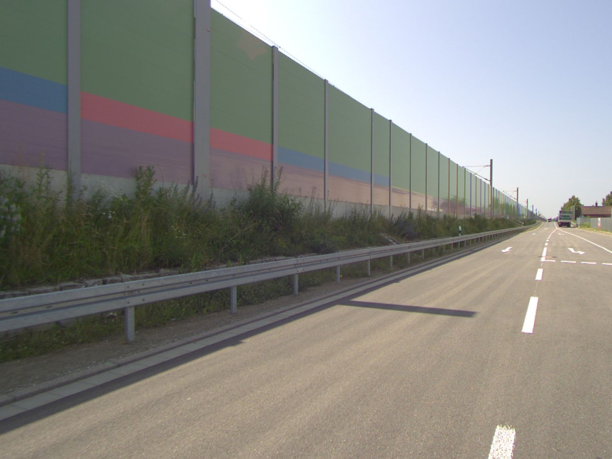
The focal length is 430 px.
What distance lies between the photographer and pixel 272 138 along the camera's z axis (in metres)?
13.7

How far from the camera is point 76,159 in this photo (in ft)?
27.4

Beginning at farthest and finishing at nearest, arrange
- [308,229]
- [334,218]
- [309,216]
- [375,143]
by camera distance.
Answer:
[375,143] > [334,218] > [309,216] > [308,229]

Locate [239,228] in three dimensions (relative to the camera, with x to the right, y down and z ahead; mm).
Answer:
(-1622, -33, 10781)

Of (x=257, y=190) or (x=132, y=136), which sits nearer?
(x=132, y=136)

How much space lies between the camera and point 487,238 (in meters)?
35.7

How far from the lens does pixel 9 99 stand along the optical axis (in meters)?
7.44

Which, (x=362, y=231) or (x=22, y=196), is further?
(x=362, y=231)

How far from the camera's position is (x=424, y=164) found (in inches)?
1141

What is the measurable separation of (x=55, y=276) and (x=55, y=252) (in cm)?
50

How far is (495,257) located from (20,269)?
16.8 m

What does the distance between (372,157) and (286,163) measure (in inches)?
302

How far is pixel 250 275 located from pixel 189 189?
3847 mm

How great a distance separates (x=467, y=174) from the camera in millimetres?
42666

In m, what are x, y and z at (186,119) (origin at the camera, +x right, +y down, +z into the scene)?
(-2.87, -2.58, 10.69)

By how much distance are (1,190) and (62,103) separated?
190 cm

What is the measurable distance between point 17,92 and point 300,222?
343 inches

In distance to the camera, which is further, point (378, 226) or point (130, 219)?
point (378, 226)

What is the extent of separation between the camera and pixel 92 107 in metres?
8.69

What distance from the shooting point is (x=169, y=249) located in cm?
858

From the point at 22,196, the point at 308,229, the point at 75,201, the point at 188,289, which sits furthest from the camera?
the point at 308,229

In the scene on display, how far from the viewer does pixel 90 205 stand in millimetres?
7906

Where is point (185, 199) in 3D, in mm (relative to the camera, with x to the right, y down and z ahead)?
(-2627, -628, 9640)
